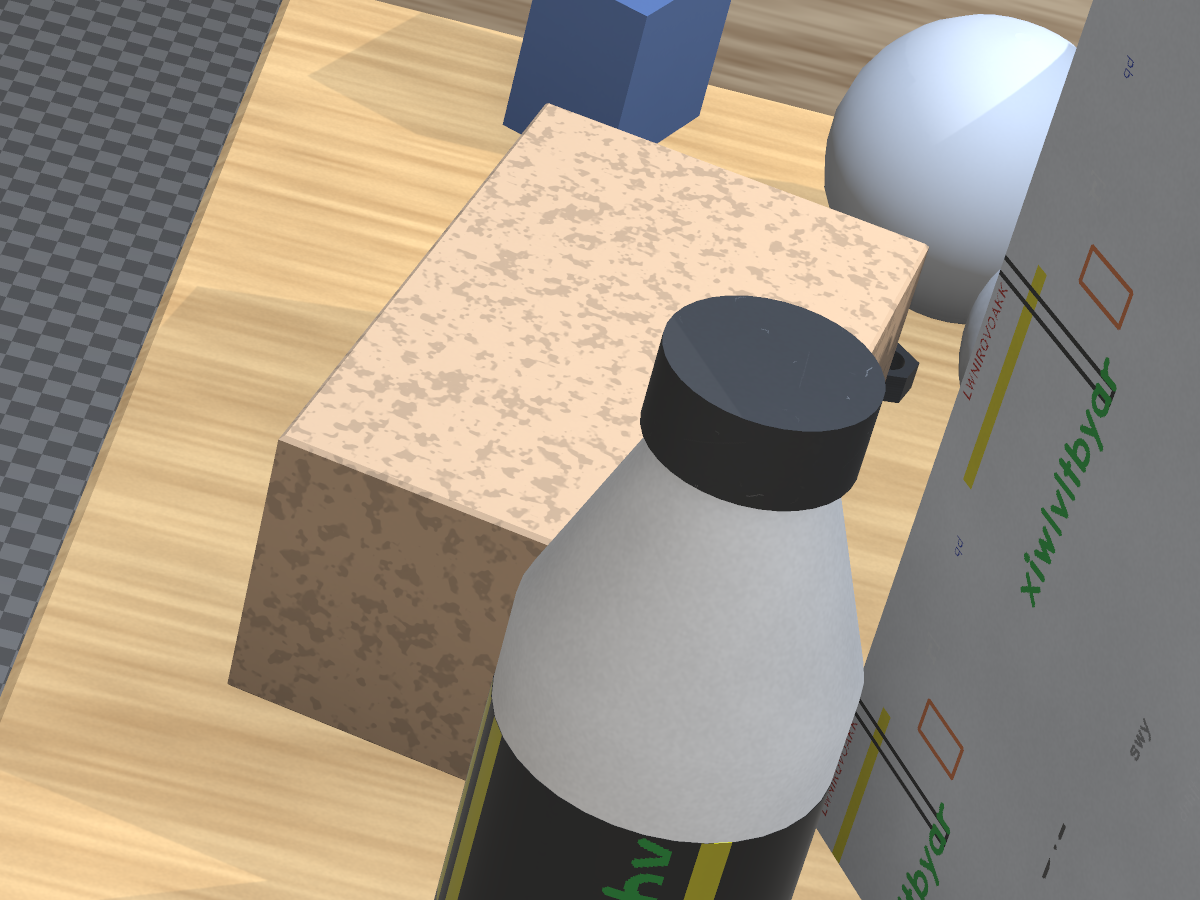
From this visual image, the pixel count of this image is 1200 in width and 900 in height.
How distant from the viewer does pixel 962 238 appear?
0.736 m

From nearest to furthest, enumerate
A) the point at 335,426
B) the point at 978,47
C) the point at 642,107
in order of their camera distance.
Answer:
the point at 335,426
the point at 978,47
the point at 642,107

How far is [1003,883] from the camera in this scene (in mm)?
573

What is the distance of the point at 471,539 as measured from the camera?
0.591m

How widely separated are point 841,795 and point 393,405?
0.341 ft

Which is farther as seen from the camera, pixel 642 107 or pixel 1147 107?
pixel 642 107

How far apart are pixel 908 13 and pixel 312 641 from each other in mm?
545

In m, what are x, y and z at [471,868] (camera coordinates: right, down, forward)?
(-0.018, 0.059, 0.499)

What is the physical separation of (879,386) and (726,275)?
8.04 inches

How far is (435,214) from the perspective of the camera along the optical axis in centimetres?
76.5

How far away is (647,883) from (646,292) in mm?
193

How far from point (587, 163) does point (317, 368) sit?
0.232 ft

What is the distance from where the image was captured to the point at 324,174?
30.24 inches

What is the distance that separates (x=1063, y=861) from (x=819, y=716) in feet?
0.319

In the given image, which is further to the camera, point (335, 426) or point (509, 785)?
point (335, 426)

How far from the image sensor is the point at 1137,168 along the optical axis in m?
0.526

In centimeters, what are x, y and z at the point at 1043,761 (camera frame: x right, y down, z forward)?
(7.0, 4.9, 56.0)

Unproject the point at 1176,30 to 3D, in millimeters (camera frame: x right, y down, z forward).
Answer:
(84, -61, 515)

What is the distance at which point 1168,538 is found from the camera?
1.724 feet

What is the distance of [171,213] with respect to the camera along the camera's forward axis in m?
2.267

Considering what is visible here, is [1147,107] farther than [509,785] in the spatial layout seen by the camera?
Yes

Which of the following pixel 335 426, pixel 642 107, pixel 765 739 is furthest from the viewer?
pixel 642 107

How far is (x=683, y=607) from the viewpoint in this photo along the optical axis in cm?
46.3
